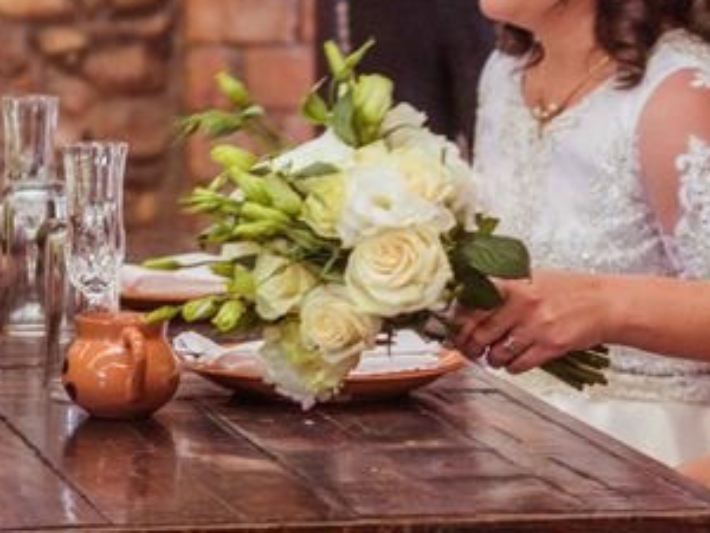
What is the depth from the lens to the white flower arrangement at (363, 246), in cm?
333.5
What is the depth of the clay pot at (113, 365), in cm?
345.2
